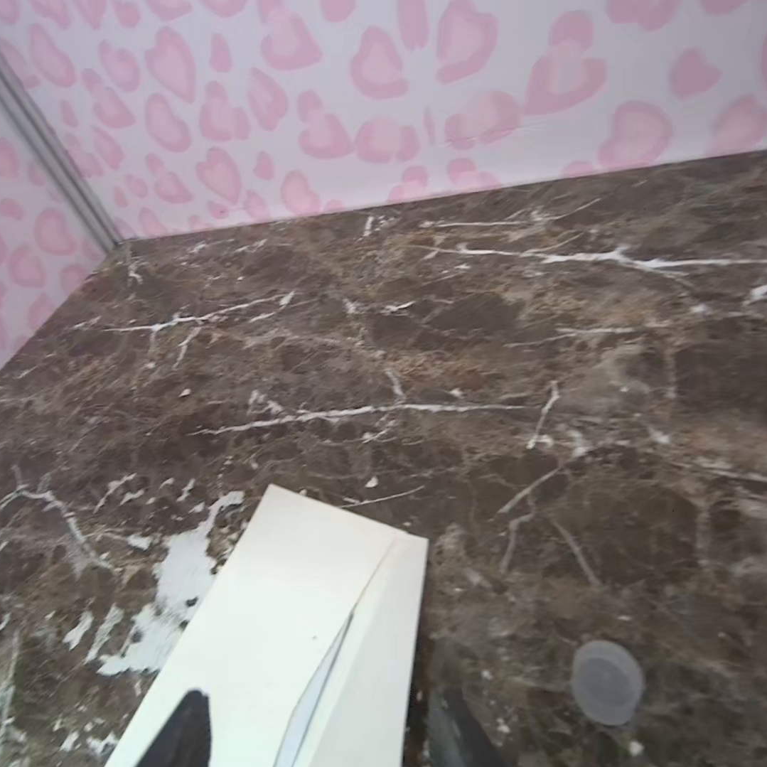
[request] Suppose the robot spins its wrist half a turn around the camera's viewing axis. Would the pale strip seen at (x=313, y=690) then appear right or left of the round translucent cap seen at (x=605, y=683)?
1) left 2) right
[reply] 2
[request] In the picture, if the pale strip seen at (x=313, y=690) slid a little to the right, would the sideways gap between the pale strip seen at (x=313, y=690) and the round translucent cap seen at (x=605, y=683) widen?
1) no 2) yes
[reply] 1
